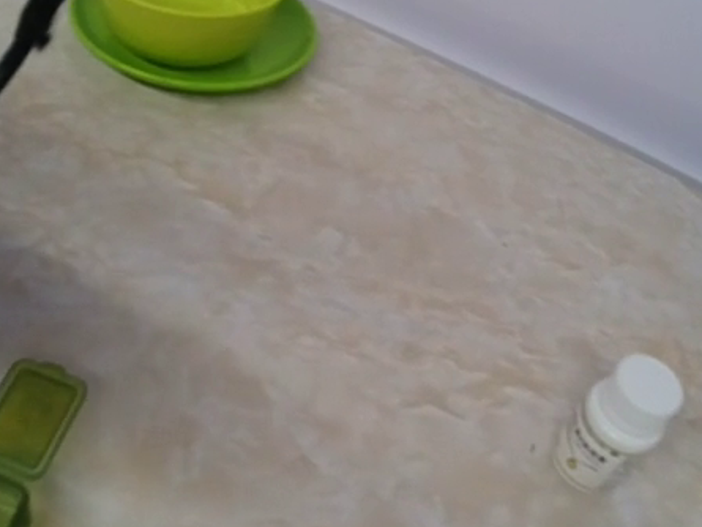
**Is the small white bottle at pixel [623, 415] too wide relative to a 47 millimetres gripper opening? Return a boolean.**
false

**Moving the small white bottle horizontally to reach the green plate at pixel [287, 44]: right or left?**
left

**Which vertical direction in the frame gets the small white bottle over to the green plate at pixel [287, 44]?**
up

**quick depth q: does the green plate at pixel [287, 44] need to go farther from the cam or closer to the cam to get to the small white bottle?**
closer

